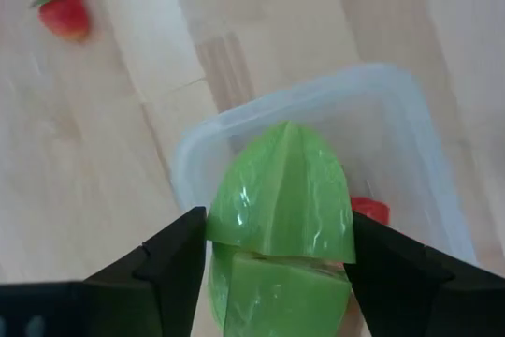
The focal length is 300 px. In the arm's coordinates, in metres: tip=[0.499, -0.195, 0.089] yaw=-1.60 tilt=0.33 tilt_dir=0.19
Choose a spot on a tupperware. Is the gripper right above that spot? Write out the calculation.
Tupperware: pixel (400, 111)
Spot straight below the gripper: (277, 224)
Offset right in the picture ≈ 0.077 m
Offset up in the picture ≈ 0.054 m
Picture right, in the arm's axes = (cos(yaw), sin(yaw)) = (cos(-1.60), sin(-1.60)) = (-0.029, -1.000)
Picture up, in the arm's axes = (-sin(yaw), cos(yaw)) = (1.000, -0.029)
Move = offset right * picture right + offset up * picture up = 0.077 * (-0.029, -1.000) + 0.054 * (1.000, -0.029) = (0.052, -0.079) m
Goal = tip + move = (0.499, -0.195) + (0.052, -0.079) = (0.551, -0.274) m
Distance to move = sqrt(0.052^2 + (-0.079)^2) = 0.095 m
Lined up (within 0.02 m)? 0.095 >= 0.02, so no
